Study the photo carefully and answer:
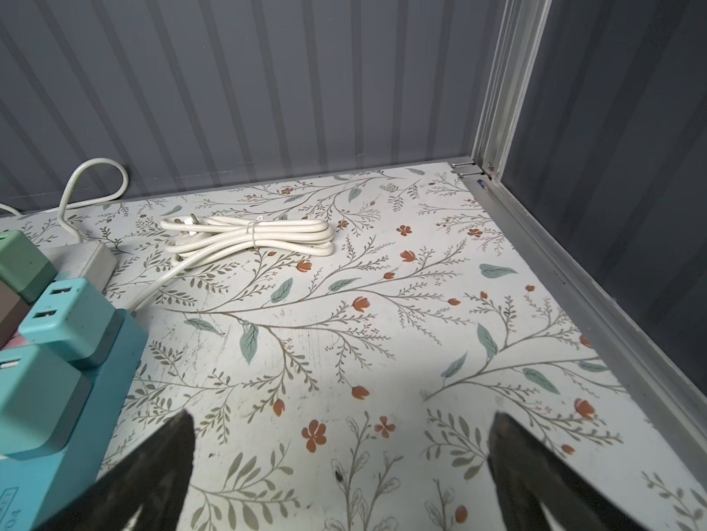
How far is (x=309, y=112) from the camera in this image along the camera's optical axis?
1.347 ft

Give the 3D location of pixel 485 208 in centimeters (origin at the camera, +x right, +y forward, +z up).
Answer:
(16.0, 36.8, 6.5)

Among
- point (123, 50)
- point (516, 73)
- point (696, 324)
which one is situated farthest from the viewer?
point (516, 73)

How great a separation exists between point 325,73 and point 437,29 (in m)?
0.15

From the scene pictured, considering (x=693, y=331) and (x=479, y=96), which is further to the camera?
(x=479, y=96)

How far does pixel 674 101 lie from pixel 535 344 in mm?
204

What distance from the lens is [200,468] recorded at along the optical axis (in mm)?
183

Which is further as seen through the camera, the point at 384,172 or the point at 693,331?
the point at 384,172

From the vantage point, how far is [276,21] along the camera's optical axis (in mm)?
340

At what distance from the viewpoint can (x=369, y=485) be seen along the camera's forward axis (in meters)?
0.17

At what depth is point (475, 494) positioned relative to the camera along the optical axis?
0.17 m

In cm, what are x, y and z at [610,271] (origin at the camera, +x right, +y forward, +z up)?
(25.4, 30.6, -0.5)

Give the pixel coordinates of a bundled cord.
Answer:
[251, 237]

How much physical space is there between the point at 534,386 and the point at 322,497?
15.3 centimetres

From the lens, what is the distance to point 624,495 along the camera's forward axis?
0.17 meters

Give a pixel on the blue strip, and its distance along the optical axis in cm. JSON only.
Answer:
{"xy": [112, 381], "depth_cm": 20.5}

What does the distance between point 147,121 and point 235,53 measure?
0.496ft

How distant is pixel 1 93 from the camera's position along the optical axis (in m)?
0.34

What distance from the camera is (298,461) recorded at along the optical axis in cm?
18.4
